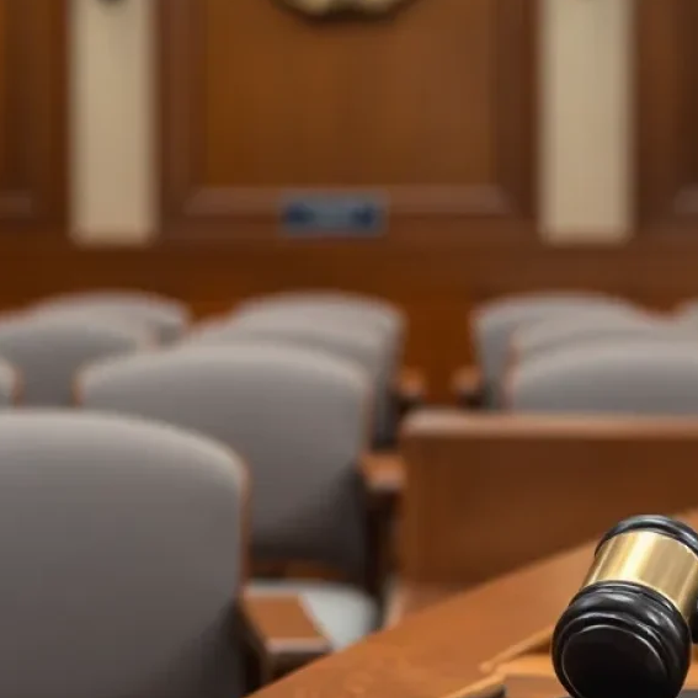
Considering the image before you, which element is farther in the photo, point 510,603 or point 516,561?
point 516,561

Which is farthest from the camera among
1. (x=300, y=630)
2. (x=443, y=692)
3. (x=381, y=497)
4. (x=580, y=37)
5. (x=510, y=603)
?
(x=580, y=37)

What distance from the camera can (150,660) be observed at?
6.29 feet

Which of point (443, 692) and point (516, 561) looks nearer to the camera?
point (443, 692)

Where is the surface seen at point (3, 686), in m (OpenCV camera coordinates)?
(-0.35, 0.34, 1.88)

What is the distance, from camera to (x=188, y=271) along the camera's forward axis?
23.6 feet

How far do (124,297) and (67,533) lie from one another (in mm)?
4621

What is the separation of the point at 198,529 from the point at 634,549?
1.26 meters

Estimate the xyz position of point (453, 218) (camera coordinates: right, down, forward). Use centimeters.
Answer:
(43, -53, 757)

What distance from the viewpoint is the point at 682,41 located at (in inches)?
297

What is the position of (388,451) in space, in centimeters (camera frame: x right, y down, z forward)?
(11, 29, 531)

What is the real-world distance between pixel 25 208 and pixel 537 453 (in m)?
5.86

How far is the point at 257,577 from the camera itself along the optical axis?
10.6ft

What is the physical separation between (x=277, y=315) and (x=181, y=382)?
199cm

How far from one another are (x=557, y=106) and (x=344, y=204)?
3.10ft

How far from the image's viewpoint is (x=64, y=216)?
7660 mm

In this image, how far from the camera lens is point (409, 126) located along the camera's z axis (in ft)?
25.0

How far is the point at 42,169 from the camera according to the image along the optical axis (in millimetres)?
7654

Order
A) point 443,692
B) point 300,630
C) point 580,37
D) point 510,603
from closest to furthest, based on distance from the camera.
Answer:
1. point 443,692
2. point 510,603
3. point 300,630
4. point 580,37

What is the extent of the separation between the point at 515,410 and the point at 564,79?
453 centimetres

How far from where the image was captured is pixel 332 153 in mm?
7657

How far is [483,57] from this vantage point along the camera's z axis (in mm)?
7585

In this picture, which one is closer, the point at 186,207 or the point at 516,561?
the point at 516,561
